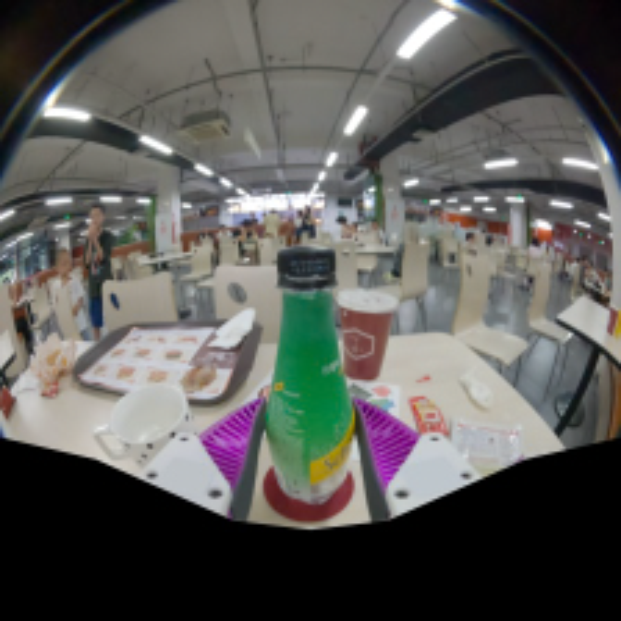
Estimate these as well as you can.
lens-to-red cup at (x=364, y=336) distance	34 centimetres
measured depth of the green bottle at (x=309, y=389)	10 centimetres
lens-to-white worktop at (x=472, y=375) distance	36 centimetres
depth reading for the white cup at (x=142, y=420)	21 centimetres
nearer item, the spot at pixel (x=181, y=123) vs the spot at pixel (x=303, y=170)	The spot at pixel (x=181, y=123)
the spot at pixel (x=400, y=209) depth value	586 centimetres
